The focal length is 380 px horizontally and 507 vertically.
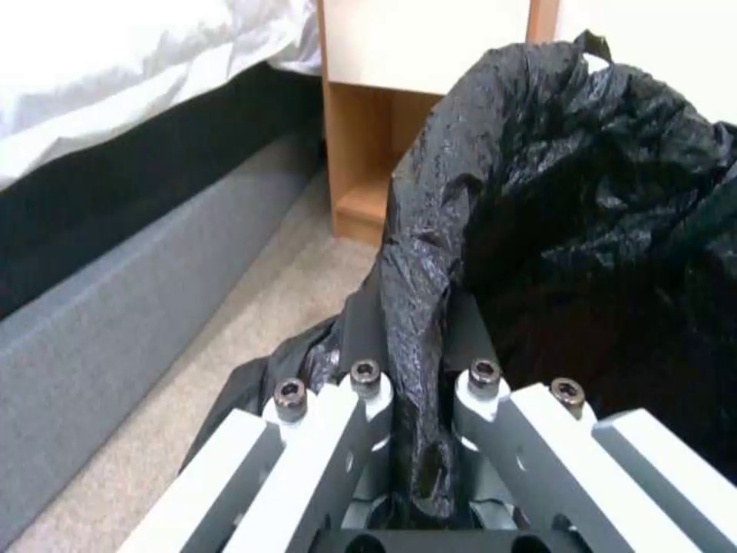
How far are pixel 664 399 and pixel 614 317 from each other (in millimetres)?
44

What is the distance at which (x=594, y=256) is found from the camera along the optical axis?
0.182 m

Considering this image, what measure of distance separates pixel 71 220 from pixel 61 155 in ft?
0.259

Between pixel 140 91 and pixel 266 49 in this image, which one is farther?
pixel 266 49

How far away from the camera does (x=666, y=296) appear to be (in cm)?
18.7

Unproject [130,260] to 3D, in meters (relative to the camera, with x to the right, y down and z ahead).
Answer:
(-0.352, -0.021, 0.548)

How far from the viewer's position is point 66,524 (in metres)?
0.474

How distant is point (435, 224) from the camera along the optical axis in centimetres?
10.6

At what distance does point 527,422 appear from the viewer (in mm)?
75

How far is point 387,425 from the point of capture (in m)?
0.091

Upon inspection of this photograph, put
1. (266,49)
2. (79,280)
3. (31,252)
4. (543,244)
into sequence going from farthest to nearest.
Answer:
(266,49) → (79,280) → (31,252) → (543,244)

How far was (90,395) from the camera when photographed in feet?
1.699

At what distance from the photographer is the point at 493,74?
0.127 metres

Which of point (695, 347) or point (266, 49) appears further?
point (266, 49)

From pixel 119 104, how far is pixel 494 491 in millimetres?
531

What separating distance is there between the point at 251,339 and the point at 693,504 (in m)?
0.682

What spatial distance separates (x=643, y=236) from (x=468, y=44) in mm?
503

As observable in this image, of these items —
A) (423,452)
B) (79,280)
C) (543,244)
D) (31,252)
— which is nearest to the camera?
(423,452)

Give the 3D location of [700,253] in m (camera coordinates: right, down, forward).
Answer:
(0.153, -0.009, 0.174)

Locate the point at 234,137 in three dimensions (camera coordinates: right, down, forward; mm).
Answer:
(-250, -196, 687)

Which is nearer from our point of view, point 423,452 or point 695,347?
point 423,452

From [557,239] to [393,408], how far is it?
12.6 centimetres

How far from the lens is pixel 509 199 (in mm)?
154
